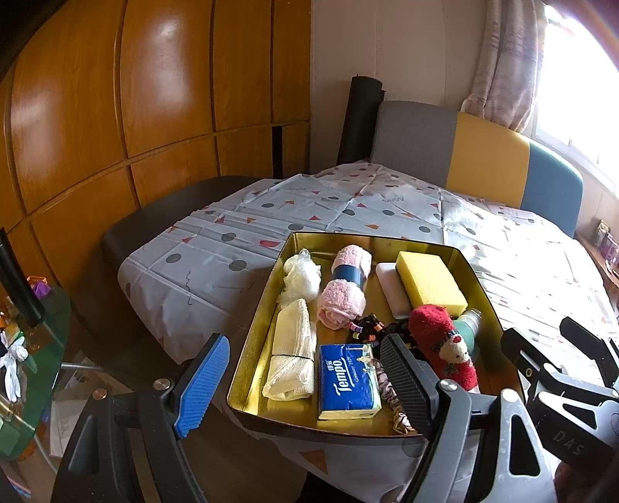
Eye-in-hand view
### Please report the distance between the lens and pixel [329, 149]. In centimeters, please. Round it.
138

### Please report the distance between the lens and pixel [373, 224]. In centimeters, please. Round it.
48

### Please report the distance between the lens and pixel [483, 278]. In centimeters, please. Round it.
35

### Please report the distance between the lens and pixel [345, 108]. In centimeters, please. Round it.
117

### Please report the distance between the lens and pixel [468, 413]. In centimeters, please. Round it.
5

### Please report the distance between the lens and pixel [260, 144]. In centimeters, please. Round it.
104

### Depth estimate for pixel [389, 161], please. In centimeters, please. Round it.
96

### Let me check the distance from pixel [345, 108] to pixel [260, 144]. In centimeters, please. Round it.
60

